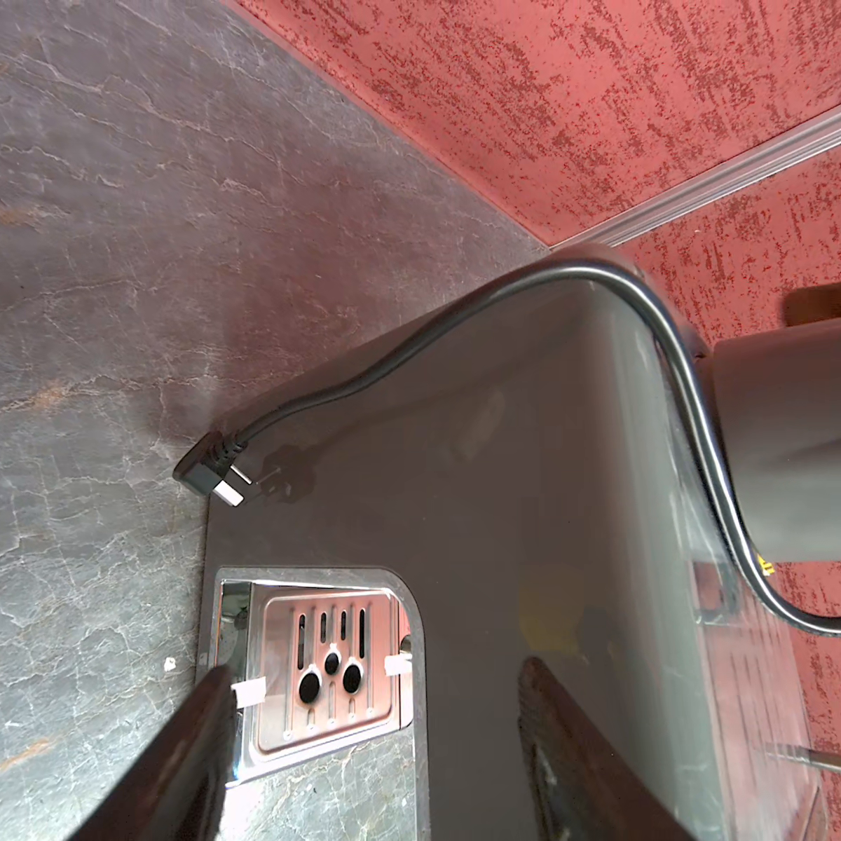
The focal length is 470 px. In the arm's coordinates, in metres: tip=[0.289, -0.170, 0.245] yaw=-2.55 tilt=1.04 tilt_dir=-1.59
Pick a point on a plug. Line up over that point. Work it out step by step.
Plug: pixel (211, 477)
Going straight down, the gripper lands at: (75, 621)
Gap right in the image ≈ 0.034 m
Gap up in the image ≈ 0.067 m
Image right, in the arm's axes = (cos(yaw), sin(yaw)) = (cos(-2.55), sin(-2.55)) = (-0.830, -0.558)
Image up, in the arm's axes = (-sin(yaw), cos(yaw)) = (0.558, -0.830)
Move = gap right · image right + gap up · image up = 0.034 · (-0.830, -0.558) + 0.067 · (0.558, -0.830) = (0.009, -0.075) m
Target = tip + move = (0.289, -0.170) + (0.009, -0.075) = (0.298, -0.245) m
Length of the move = √(0.009² + (-0.075)²) = 0.076 m
Already lined up (within 0.02 m)? 0.076 ≥ 0.02, so no
